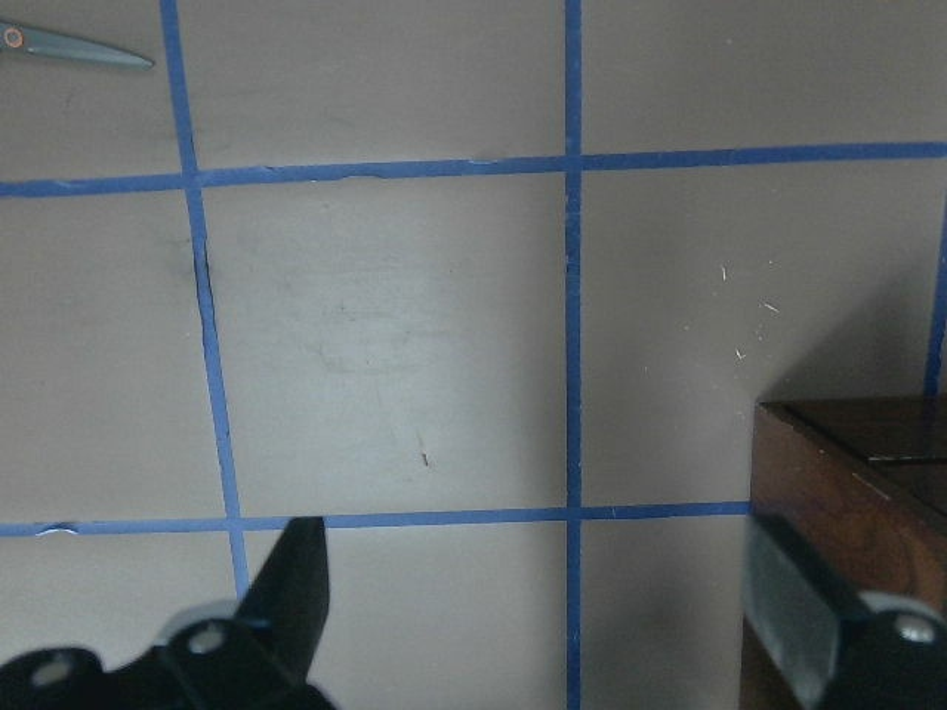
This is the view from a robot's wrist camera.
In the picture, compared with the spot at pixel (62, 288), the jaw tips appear lower.
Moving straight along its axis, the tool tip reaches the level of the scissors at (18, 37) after 28.6 centimetres.
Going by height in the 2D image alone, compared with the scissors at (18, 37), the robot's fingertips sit lower.
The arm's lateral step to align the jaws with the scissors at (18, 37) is 29.7 centimetres left.
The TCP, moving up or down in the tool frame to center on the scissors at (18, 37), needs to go 17.1 centimetres up.
